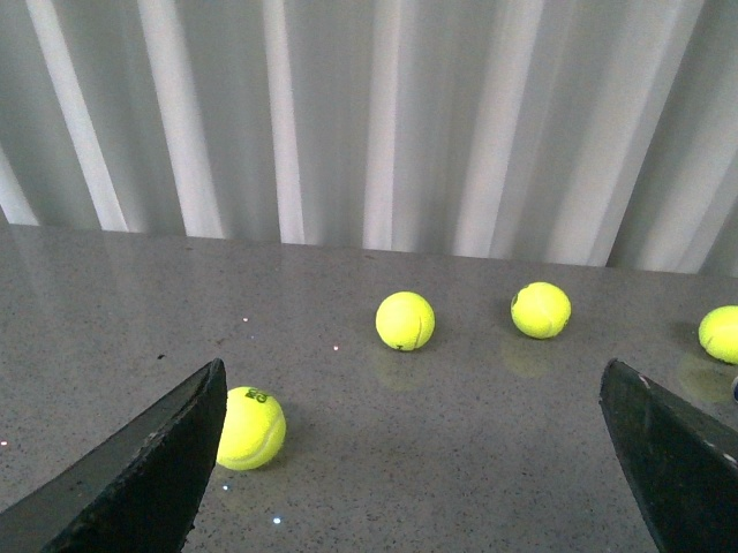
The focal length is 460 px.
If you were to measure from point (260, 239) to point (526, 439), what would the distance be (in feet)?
1.710

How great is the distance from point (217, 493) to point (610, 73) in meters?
0.663

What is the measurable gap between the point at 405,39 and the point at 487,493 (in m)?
0.511

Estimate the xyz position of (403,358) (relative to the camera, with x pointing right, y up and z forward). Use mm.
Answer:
(39, -85, 520)

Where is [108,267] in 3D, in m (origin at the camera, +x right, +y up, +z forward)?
(-0.369, 0.022, 0.650)

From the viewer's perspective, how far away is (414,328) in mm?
501

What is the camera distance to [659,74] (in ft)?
1.884

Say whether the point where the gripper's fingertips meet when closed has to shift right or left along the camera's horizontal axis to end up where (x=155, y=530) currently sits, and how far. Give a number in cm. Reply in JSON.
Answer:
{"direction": "left", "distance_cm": 4.3}

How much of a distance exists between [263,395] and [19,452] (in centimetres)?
21.3

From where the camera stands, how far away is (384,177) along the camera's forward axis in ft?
2.193

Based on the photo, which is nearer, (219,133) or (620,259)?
(219,133)

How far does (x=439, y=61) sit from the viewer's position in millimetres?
596

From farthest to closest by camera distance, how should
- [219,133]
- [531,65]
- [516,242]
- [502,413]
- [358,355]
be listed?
[516,242]
[219,133]
[531,65]
[358,355]
[502,413]

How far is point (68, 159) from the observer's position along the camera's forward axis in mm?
705

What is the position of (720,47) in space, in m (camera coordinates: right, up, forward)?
(0.440, 0.295, 0.571)

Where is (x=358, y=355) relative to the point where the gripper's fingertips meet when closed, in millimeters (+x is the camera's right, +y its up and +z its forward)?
(-20, -60, 418)

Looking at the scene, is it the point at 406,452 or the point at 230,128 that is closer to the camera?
the point at 406,452

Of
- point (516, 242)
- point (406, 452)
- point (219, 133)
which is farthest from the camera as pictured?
point (516, 242)

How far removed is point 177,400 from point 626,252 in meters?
0.811

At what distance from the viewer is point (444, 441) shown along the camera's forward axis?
42.4 centimetres

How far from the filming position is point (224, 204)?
724 mm

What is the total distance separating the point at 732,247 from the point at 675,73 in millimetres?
307

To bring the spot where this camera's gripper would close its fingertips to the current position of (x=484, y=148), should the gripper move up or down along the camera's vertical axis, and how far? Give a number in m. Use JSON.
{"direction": "up", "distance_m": 0.212}

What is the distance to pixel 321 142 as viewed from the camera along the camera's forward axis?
66.0 centimetres

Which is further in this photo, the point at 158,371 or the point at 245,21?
the point at 245,21

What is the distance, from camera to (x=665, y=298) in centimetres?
67.2

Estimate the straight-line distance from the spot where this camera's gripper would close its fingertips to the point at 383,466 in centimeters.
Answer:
32.7
